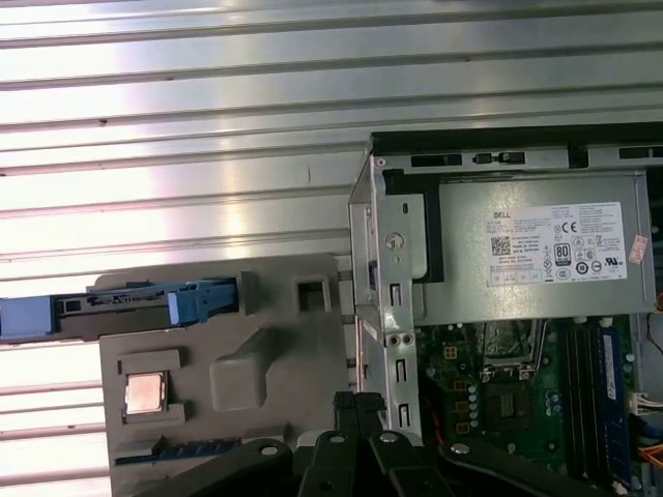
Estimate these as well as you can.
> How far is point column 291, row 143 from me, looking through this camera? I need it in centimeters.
38.4 centimeters
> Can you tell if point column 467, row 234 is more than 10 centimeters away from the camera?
Yes
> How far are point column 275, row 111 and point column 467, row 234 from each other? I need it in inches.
9.5 inches
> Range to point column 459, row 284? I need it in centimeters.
22.1 centimeters
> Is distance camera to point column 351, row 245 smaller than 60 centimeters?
Yes
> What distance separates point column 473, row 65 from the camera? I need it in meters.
0.391 meters
